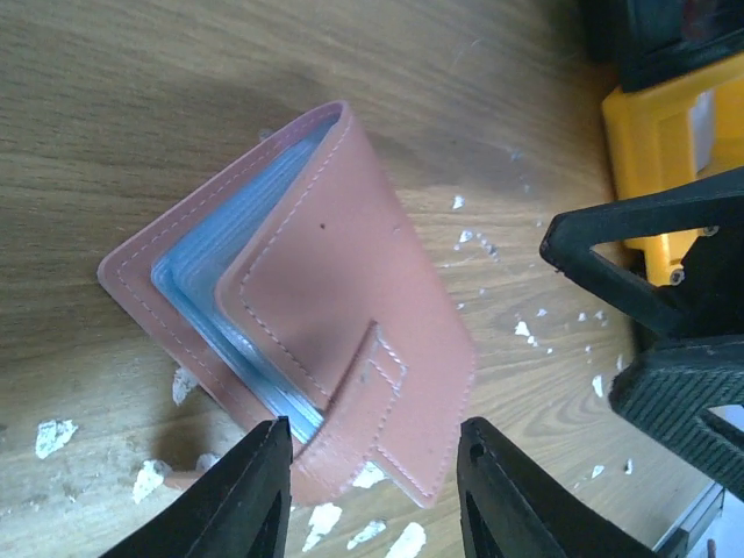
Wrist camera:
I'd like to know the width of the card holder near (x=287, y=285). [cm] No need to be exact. 8
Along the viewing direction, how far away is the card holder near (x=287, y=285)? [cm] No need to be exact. 10
